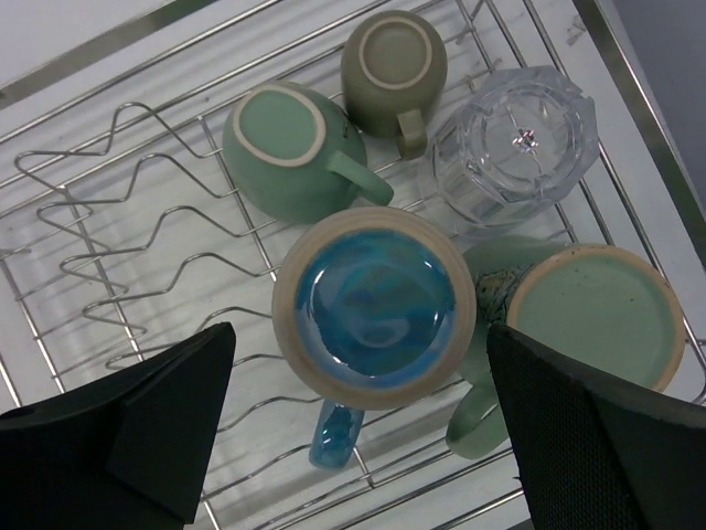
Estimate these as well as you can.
Input: With respect to the pale green cup at (594, 303), does a rightward slide of the gripper in the camera image move it toward it or away from it? Answer in JSON.
Output: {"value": "toward it"}
Input: Suppose the camera faces due south. Is the blue cup at (373, 298) on the east or west side of the pale green cup at (594, 303)? Answer in JSON.
Output: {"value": "east"}
